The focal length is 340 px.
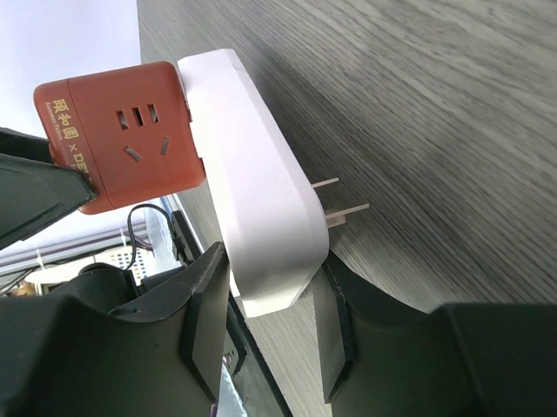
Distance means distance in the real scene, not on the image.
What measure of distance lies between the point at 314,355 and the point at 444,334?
19.5 cm

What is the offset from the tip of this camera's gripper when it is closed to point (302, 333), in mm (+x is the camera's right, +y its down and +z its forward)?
(18, 64, 73)

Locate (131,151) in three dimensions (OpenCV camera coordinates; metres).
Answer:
(-0.064, -0.024, 0.146)

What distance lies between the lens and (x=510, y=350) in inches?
1.23

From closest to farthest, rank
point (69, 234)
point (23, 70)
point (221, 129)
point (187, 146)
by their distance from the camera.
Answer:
point (221, 129) < point (187, 146) < point (23, 70) < point (69, 234)

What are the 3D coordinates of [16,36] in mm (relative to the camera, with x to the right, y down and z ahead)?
(-301, -197, 386)

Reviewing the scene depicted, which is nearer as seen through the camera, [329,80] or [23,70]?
[329,80]

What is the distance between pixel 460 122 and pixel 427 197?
0.027m

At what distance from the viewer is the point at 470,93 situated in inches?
3.75

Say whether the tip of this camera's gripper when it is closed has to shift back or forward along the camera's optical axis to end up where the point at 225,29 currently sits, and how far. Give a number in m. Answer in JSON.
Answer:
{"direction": "forward", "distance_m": 0.062}

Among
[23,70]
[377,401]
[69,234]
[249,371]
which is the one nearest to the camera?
[377,401]

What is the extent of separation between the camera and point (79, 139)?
0.140 metres

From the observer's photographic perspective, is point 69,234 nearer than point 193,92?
No

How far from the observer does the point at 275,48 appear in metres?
0.171

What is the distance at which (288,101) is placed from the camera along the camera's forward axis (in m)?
0.173

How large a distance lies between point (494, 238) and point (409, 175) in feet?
0.112

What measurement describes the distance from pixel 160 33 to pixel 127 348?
353 mm

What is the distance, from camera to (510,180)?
0.092 meters

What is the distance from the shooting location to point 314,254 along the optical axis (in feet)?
0.346

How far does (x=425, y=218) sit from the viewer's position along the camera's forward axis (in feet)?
0.389

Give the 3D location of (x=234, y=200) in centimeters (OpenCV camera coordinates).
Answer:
(-1.4, -0.2, 10.6)

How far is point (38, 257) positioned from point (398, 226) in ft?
2.362

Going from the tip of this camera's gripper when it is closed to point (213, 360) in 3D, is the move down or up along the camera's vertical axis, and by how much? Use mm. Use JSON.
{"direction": "down", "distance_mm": 28}

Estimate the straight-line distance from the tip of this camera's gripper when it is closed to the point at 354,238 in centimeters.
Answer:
3.7

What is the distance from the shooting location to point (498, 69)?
0.288ft
